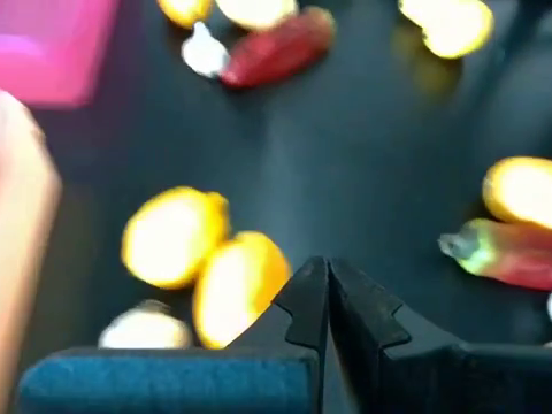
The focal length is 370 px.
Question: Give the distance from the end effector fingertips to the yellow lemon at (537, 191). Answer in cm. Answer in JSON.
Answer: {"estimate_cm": 23.4}

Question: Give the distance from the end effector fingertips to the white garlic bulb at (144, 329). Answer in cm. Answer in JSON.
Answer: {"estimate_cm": 14.1}

